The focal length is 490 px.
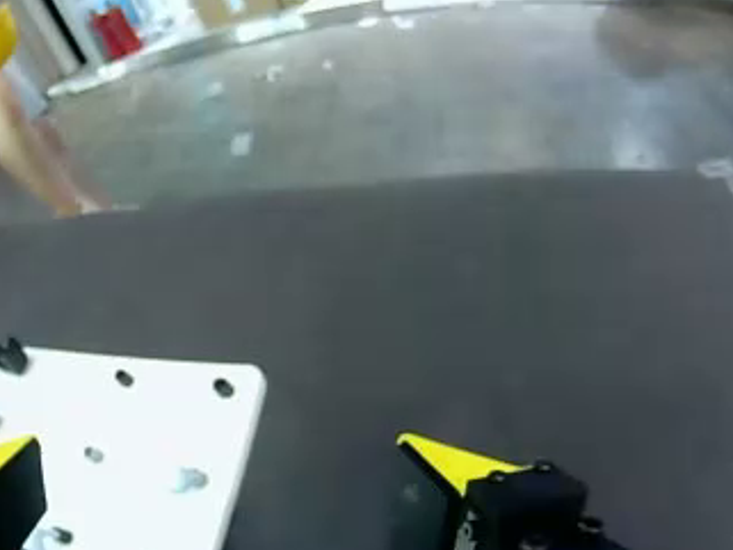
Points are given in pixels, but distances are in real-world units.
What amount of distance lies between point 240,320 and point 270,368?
49 millimetres

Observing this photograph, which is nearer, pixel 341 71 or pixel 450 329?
pixel 450 329

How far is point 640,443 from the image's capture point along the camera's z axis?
0.743ft

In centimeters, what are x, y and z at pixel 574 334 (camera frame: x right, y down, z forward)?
(13.1, 3.5, 28.0)

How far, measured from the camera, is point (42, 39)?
2.733 meters

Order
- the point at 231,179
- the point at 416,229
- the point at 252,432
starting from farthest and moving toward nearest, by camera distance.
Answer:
1. the point at 231,179
2. the point at 416,229
3. the point at 252,432

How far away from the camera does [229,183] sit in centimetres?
173.3

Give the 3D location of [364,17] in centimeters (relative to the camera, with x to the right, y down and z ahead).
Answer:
(6.3, -150.1, 256.8)

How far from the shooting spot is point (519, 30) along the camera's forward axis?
81.59 inches

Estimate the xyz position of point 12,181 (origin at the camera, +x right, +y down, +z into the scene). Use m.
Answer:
(-0.923, -0.261, 1.019)

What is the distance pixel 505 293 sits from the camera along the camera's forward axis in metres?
0.309

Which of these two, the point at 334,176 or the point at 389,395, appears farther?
the point at 334,176

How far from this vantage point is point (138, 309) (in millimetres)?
356

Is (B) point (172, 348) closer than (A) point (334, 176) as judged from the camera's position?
Yes

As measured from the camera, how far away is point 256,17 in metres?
2.785

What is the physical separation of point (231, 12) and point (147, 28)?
94.3 centimetres

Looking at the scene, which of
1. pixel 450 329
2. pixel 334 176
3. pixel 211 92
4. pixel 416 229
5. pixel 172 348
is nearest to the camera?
pixel 450 329

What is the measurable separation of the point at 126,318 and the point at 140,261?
0.065m

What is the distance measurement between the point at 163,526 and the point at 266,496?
0.206 ft

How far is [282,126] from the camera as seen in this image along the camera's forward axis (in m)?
1.934

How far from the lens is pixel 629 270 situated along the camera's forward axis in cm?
29.9

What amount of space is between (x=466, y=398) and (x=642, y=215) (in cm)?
19.9

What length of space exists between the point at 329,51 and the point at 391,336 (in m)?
2.383
